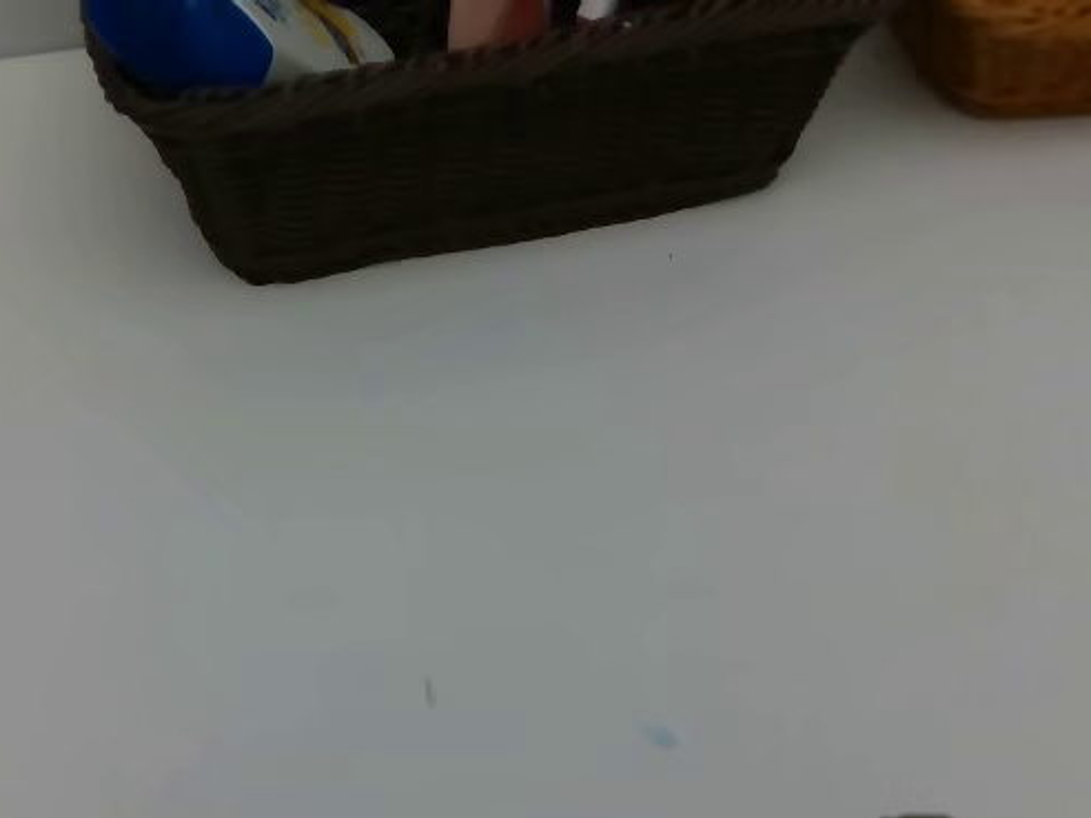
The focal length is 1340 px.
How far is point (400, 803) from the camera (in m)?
0.404
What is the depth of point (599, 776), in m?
0.408
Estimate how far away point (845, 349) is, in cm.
50.7
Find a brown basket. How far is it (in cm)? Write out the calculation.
Position in the image: (666, 109)
Opposite edges: (166, 159), (828, 81)
Apparent size = √((828 - 166)² + (159 - 81)²) = 667 px
Actual size ≈ 24.7 cm
Distance = focal length × actual size / apparent size = 1340 × 24.7 / 667 = 49.6 cm
